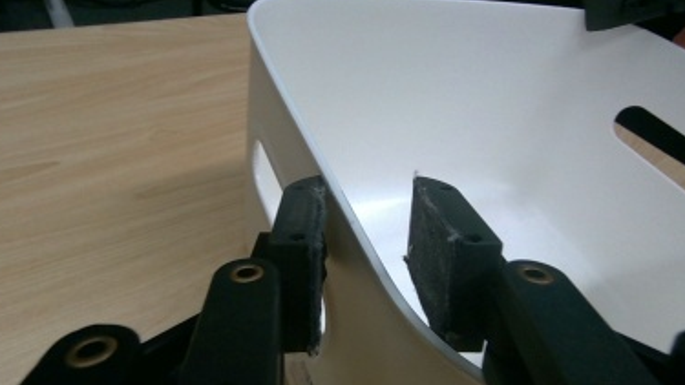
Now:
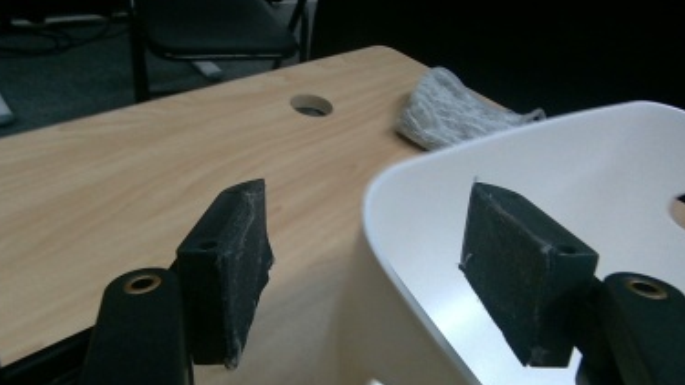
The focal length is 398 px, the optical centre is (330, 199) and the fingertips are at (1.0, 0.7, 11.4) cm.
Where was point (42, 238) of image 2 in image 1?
[74, 98]
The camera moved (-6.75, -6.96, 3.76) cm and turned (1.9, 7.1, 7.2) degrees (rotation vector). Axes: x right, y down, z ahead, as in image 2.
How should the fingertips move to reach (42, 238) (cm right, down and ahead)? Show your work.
In image 1: (74, 98)
Lens distortion: small
Corrected for the turn = (74, 98) rotated by (-1.9, -7.1, -7.2) degrees = (-11, 142)
Parallax in y = 142 - 238 = -96 px
Pixels from centre = 142 - 199 = -57 px
Depth = (focal length * move down - pixels from centre * move ahead) / parallax = (398 * (-6.96) - (-57) * 3.76) / (-96) = (-2770.08 - (-214.32)) / (-96) = -2555.76 / (-96) = 26.6 cm
Right of the camera ≈ -19.4 cm
Down from the camera ≈ 2.6 cm
Offset = (right, down, depth) - fingertips = (-19.4, 2.6, 26.6) - (1.0, 0.7, 11.4) = (-20.4, 1.9, 15.2) cm
If I closed now, would that point be between the fingertips? no
